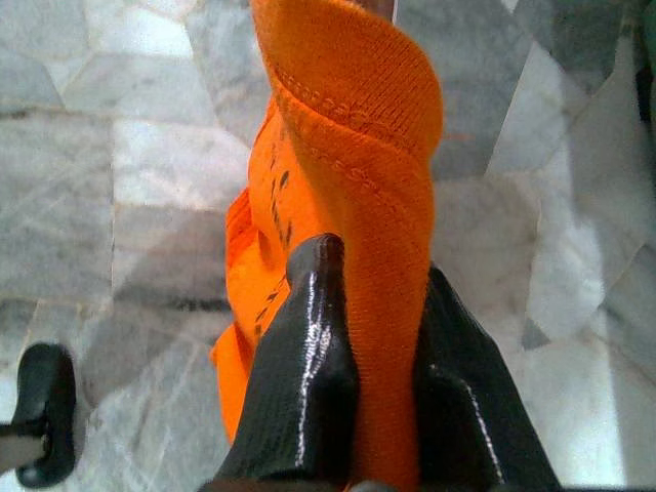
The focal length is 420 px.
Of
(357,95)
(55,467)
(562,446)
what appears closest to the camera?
(357,95)

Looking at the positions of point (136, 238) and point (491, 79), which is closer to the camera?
point (136, 238)

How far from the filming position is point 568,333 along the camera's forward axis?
29.29 inches

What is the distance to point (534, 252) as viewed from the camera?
2.514 ft

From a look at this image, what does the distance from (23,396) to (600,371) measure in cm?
92.4

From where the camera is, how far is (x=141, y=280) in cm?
65.0

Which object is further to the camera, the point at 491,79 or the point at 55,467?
the point at 491,79

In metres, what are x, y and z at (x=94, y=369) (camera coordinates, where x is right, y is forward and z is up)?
(-0.349, 0.614, -0.189)

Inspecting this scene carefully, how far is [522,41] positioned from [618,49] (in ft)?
0.748

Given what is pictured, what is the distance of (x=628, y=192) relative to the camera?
32.86 inches

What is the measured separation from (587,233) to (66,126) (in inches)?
37.82

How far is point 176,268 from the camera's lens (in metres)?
0.660

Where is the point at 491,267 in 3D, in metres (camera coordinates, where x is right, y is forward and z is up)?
(0.292, 0.745, -0.044)

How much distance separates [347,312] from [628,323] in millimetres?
907

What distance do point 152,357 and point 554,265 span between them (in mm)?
712

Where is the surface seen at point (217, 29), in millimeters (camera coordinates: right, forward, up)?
(-205, 759, 392)

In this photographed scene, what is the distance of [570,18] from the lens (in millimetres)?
886

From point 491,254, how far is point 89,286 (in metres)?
0.675

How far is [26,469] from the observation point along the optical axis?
0.548 m

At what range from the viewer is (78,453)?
0.588 meters

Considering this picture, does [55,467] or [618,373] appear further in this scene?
[618,373]

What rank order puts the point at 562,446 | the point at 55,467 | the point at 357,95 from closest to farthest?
1. the point at 357,95
2. the point at 55,467
3. the point at 562,446

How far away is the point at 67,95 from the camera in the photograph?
70.0cm
